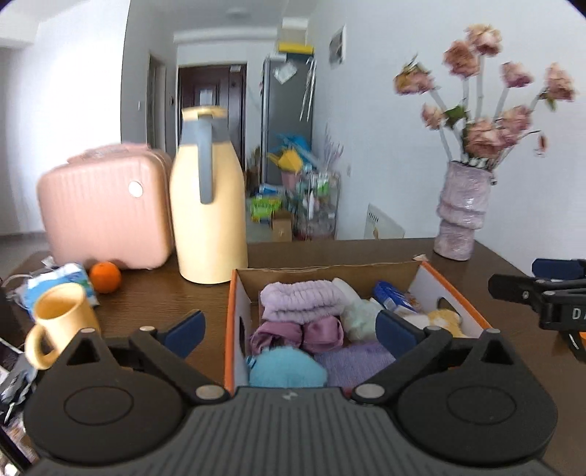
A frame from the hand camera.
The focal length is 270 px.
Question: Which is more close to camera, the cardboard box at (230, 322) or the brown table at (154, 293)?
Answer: The cardboard box

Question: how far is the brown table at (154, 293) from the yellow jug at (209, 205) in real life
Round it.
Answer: 19 cm

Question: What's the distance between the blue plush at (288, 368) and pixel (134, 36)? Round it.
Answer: 329 cm

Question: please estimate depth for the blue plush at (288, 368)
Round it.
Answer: 27 cm

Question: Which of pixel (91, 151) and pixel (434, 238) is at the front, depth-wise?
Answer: Pixel (91, 151)

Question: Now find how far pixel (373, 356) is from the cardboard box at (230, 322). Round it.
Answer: 17 cm

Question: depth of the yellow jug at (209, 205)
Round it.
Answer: 43 cm

